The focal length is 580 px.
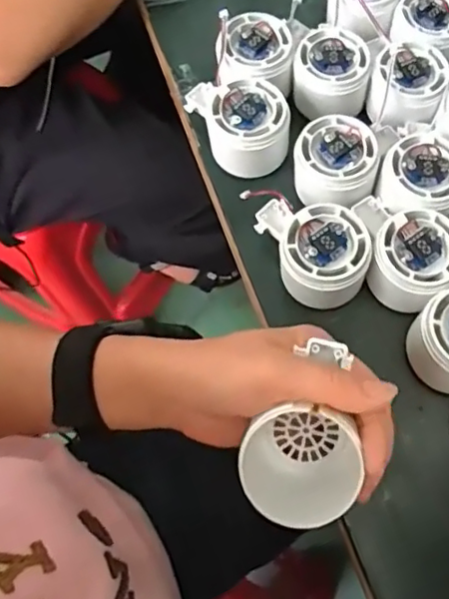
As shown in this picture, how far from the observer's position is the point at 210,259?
691 mm

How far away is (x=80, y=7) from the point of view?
454 millimetres

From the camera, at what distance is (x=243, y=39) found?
1.396 feet

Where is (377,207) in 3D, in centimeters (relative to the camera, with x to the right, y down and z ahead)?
(11.0, -6.8, 39.4)

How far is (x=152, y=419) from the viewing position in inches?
12.68

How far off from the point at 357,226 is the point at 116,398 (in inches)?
6.98

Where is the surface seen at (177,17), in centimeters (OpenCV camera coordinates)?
(-3.9, -25.7, 51.2)

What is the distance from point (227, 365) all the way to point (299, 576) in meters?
0.689

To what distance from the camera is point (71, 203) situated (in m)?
0.680

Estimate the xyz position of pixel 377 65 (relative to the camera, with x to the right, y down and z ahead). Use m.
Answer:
(0.117, -0.178, 0.409)

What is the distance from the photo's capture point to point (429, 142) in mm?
380

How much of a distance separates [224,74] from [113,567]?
0.314 metres

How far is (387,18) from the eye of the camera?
43.0 cm

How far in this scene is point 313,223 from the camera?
0.372 m

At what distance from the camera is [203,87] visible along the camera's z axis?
43.6cm

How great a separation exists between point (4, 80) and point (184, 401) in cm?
32.3
